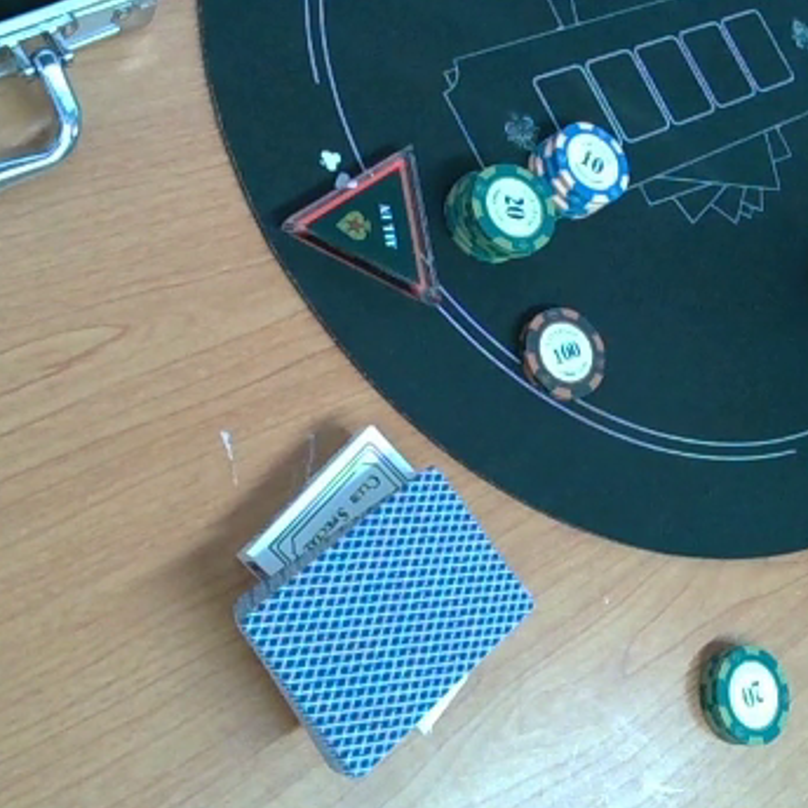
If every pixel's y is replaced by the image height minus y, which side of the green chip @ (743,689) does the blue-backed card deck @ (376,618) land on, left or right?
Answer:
Left.
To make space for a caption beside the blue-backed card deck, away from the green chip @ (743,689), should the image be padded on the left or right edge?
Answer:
Left.
